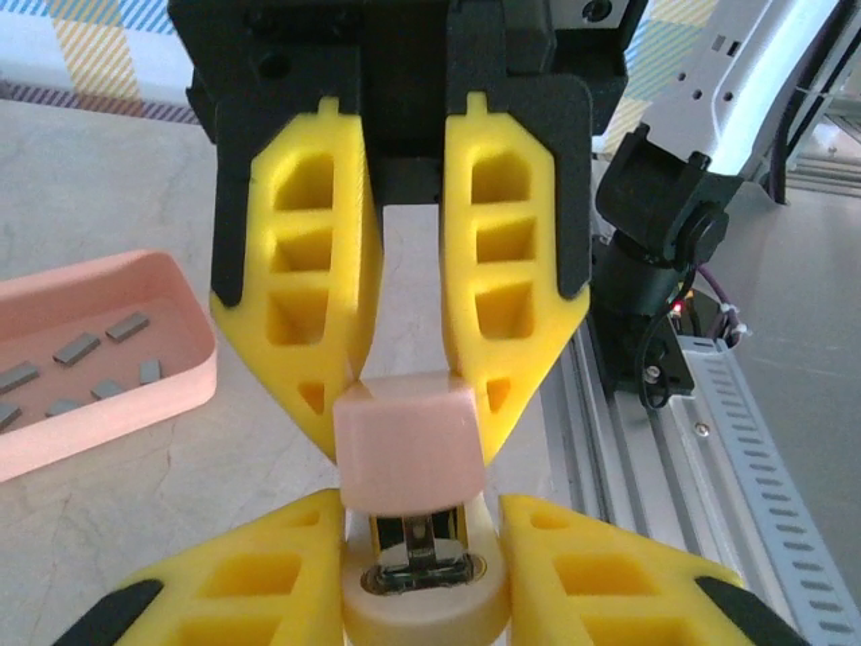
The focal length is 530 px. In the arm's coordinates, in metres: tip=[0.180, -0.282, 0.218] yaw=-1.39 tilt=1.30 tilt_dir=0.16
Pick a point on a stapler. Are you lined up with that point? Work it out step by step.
Stapler: at (406, 451)
Spot straight below the gripper: (427, 524)
Error right in the picture ≈ -0.006 m
Error up in the picture ≈ -0.003 m
Picture right, in the arm's axes = (cos(yaw), sin(yaw)) = (cos(-1.39), sin(-1.39)) = (0.180, -0.984)
Picture up, in the arm's axes = (-sin(yaw), cos(yaw)) = (0.984, 0.180)
Move = error right * picture right + error up * picture up = -0.006 * (0.180, -0.984) + (-0.003) * (0.984, 0.180) = (-0.004, 0.005) m
Target = tip + move = (0.180, -0.282) + (-0.004, 0.005) = (0.176, -0.277) m
Distance to move = sqrt((-0.004)^2 + 0.005^2) = 0.006 m
Lined up (within 0.02 m)? 0.006 < 0.02, so yes
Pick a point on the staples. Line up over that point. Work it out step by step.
Staples: at (77, 350)
Spot straight below the gripper: (427, 524)
Error right in the picture ≈ -0.221 m
Error up in the picture ≈ 0.209 m
Picture right, in the arm's axes = (cos(yaw), sin(yaw)) = (cos(-1.39), sin(-1.39)) = (0.180, -0.984)
Picture up, in the arm's axes = (-sin(yaw), cos(yaw)) = (0.984, 0.180)
Move = error right * picture right + error up * picture up = -0.221 * (0.180, -0.984) + 0.209 * (0.984, 0.180) = (0.166, 0.255) m
Target = tip + move = (0.180, -0.282) + (0.166, 0.255) = (0.346, -0.027) m
Distance to move = sqrt(0.166^2 + 0.255^2) = 0.304 m
Lined up to begin with (within 0.02 m)? 0.304 >= 0.02, so no
